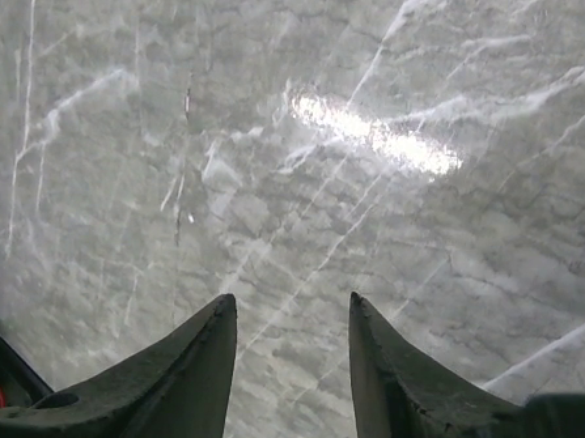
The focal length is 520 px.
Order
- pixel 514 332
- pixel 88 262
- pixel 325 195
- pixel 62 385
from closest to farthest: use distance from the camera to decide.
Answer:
pixel 514 332 → pixel 325 195 → pixel 88 262 → pixel 62 385

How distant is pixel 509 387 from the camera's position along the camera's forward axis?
0.567 ft

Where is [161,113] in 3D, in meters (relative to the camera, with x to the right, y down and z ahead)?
(-0.061, -0.050, 0.246)

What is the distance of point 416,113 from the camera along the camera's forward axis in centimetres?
16.7

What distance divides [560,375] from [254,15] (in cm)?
16.6

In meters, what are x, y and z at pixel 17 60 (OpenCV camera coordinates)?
(-0.164, -0.094, 0.316)

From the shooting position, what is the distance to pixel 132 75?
25.2 centimetres

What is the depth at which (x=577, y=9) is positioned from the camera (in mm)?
131

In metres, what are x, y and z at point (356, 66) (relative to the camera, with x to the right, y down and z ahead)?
(0.022, -0.052, 0.176)

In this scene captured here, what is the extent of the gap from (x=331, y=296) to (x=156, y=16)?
14.3cm

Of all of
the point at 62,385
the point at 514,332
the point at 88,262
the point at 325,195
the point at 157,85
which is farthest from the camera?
the point at 62,385

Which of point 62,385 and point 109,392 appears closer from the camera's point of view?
point 109,392

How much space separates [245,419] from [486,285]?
167 mm

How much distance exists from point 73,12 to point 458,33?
201 millimetres

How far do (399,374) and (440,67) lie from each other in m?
0.106

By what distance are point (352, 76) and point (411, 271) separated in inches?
2.82

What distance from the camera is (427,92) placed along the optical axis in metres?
0.163

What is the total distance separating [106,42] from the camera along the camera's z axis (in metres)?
0.257

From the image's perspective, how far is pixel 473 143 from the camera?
0.158m

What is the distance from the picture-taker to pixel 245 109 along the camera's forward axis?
0.696 ft

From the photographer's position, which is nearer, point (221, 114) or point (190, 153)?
point (221, 114)

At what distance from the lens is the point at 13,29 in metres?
0.308

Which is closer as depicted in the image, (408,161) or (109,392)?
(109,392)
